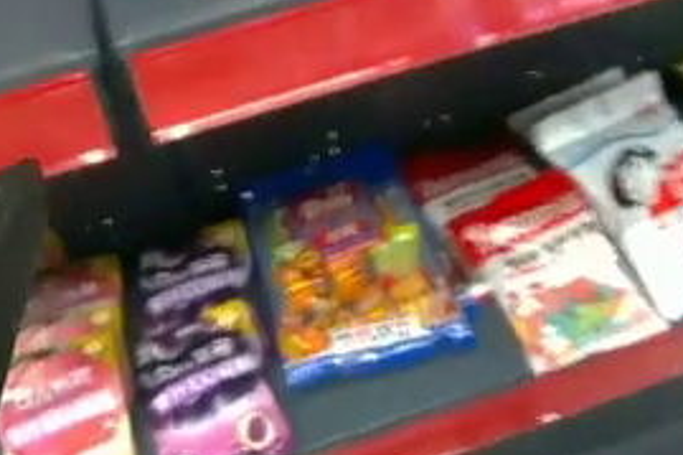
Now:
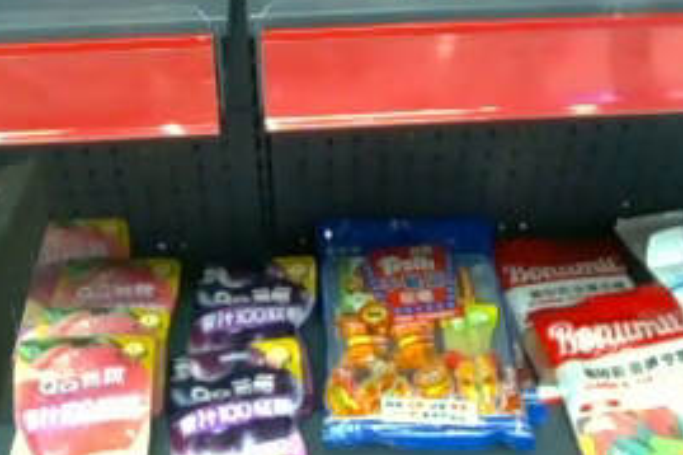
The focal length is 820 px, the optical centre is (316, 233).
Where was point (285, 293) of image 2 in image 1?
[221, 259]
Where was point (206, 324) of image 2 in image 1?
[155, 306]
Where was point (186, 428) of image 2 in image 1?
[161, 406]
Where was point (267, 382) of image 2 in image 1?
[224, 345]
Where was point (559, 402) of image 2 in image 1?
[490, 297]
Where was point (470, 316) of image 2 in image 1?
[394, 238]
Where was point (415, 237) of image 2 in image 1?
[327, 177]
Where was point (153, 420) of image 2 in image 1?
[129, 407]
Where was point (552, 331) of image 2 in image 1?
[469, 234]
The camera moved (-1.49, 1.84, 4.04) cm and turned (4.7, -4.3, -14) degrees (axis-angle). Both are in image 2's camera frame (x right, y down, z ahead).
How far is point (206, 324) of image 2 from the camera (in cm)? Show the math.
Match in image 1: (155, 306)
Lens distortion: small
Corrected for the turn = (155, 306) rotated by (-4.7, 4.3, 14) degrees = (195, 339)
Disparity in y = 339 - 324 = 15 px
Pixels from centre = 339 - 233 = 106 px
Depth = (focal length * move down - pixels from centre * move ahead) / disparity = (820 * 1.84 - 106 * 4.04) / 15 = (1508.8 - 428.24) / 15 = 1080.56 / 15 = 72.0 cm
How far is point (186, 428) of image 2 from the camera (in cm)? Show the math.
Match in image 1: (161, 406)
Lens distortion: small
Corrected for the turn = (161, 406) rotated by (-4.7, 4.3, 14) degrees = (176, 438)
Disparity in x = 176 - 186 = -10 px
Pixels from centre = 176 - 316 = -140 px
Depth = (focal length * move right - pixels from centre * move ahead) / disparity = (820 * (-1.49) - (-140) * 4.04) / (-10) = (-1221.8 - (-565.6)) / (-10) = -656.2 / (-10) = 65.6 cm
